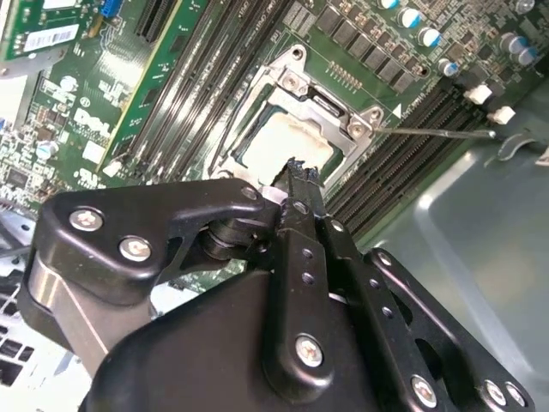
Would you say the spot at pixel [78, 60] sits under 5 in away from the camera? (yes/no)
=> No
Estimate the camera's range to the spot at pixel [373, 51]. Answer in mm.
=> Roughly 170 mm
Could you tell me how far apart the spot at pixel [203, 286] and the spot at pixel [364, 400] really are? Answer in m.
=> Roughly 0.218 m
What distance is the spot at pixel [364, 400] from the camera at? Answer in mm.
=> Roughly 65 mm
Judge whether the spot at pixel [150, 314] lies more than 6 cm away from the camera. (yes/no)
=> Yes
